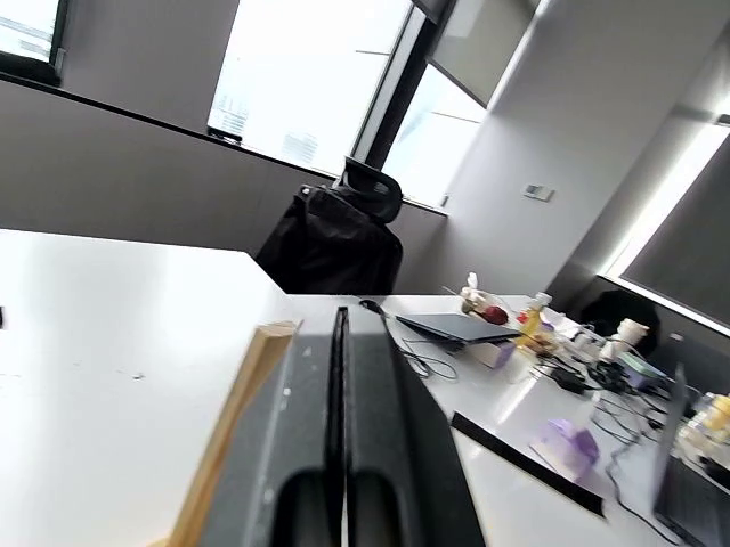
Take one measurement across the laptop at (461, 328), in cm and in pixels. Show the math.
True size ≈ 33.6 cm
Opposite edges: (396, 317), (512, 338)
Size in the image = sqrt((512 - 396)^2 + (338 - 317)^2) = 118 px
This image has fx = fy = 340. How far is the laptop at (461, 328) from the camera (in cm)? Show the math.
Distance from the camera = focal length * true size / size in the image = 340 * 33.6 / 118 = 96.8 cm
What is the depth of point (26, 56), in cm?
101.9
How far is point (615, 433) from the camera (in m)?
0.85
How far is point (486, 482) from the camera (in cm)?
54.2
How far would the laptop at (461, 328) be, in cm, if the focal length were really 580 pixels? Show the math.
Distance from the camera = focal length * true size / size in the image = 580 * 33.6 / 118 = 165.2 cm
